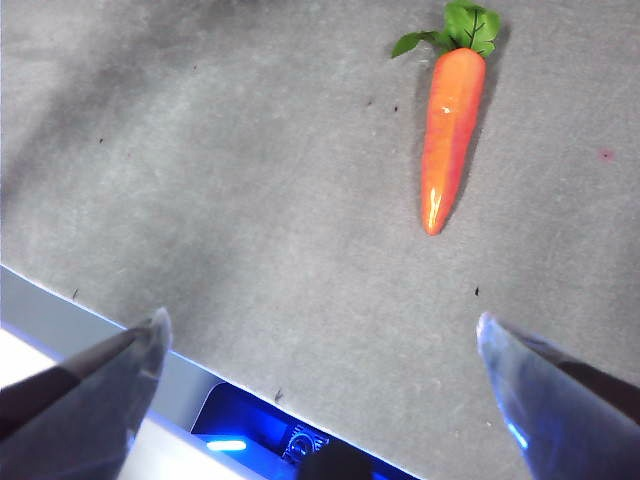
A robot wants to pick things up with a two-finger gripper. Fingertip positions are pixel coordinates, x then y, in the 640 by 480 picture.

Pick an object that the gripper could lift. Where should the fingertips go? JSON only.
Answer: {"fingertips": [[411, 147], [483, 153]]}

